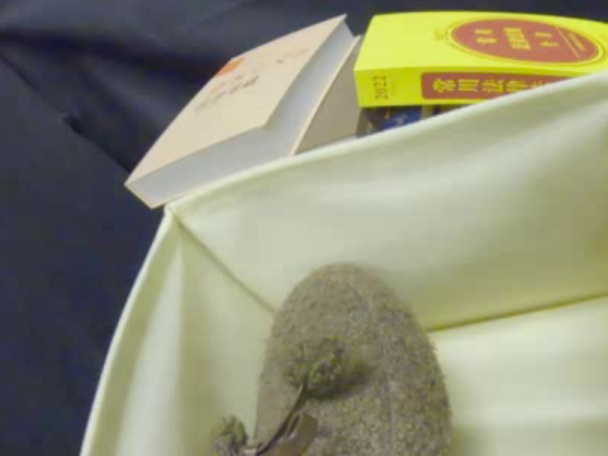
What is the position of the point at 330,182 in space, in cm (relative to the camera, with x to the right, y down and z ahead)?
(0.9, -2.0, 18.5)

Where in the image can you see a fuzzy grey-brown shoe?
(345, 423)

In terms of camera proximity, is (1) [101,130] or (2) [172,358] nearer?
(2) [172,358]

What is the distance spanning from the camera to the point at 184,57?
759 millimetres

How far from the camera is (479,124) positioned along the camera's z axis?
15.3 cm

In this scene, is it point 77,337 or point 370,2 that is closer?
point 370,2

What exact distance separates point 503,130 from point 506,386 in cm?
13.8

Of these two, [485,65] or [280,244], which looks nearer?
[280,244]

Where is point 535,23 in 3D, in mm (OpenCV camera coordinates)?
(201, -255, 411)

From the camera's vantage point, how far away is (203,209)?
0.679ft

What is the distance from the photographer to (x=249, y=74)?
50.1cm

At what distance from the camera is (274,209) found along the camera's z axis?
0.200 metres

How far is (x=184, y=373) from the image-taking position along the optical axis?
18.1 centimetres

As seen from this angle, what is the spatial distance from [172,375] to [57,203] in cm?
74.8

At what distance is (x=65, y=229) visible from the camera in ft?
2.617

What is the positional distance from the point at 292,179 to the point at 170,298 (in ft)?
0.235

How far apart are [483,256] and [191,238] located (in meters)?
0.128

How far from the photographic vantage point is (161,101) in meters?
0.828
